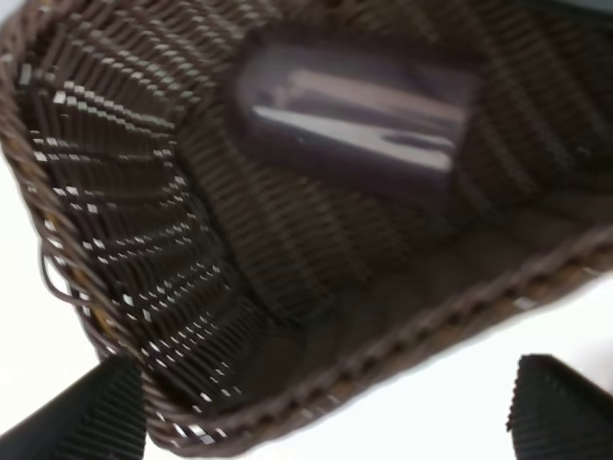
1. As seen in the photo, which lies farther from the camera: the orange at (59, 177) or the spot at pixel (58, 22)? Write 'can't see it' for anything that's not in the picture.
can't see it
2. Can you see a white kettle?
no
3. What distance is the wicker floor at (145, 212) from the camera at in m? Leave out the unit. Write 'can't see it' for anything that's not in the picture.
0.27
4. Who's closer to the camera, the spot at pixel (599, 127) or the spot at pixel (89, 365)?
spot at pixel (599, 127)
